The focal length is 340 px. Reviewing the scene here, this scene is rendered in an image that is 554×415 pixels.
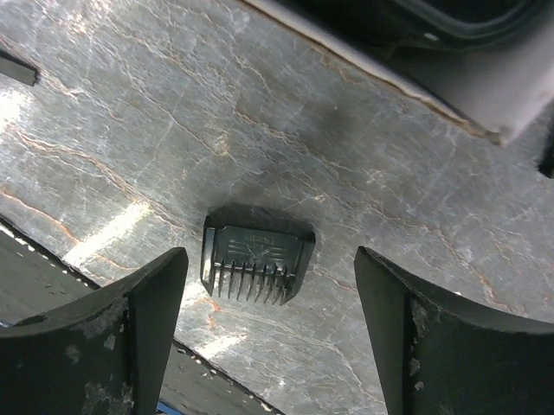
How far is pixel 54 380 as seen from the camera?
60 millimetres

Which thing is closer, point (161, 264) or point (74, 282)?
point (161, 264)

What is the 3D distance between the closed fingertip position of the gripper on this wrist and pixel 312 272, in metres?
0.03

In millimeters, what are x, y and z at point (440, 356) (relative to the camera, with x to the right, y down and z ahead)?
(37, 33, 74)

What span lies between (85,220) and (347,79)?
0.13 metres

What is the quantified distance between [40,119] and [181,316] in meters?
0.12

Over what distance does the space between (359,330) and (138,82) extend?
0.562ft

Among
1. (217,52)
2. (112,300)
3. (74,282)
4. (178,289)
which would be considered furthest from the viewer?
(74,282)

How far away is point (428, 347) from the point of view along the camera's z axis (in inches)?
3.15

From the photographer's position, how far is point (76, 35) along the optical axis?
11.2 centimetres

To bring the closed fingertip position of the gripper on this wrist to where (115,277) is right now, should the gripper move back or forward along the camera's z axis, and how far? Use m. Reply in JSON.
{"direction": "forward", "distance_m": 0.026}

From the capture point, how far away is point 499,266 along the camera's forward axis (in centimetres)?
16.8

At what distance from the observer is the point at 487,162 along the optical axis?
0.14 m

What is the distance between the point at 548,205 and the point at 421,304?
0.350ft

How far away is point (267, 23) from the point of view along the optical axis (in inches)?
4.29

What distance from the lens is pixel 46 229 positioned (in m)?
0.16

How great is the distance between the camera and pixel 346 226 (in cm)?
15.5

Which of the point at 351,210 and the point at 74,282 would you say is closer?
the point at 351,210

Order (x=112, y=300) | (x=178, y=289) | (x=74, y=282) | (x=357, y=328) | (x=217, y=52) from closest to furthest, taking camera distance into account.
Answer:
(x=112, y=300), (x=217, y=52), (x=178, y=289), (x=74, y=282), (x=357, y=328)

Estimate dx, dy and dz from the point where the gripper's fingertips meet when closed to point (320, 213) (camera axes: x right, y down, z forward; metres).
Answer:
(0.022, -0.019, 0.002)

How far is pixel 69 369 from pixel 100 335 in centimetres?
1.1

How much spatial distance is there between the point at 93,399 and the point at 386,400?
0.290 ft

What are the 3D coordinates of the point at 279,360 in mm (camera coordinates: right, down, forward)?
(2, 97, 215)

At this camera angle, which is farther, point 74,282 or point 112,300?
point 74,282

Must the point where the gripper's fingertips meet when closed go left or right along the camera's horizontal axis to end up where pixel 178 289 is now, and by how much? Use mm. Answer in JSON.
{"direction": "left", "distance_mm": 37}

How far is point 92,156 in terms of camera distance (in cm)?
13.6

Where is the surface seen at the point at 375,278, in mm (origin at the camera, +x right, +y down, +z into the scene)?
(36, 25, 121)
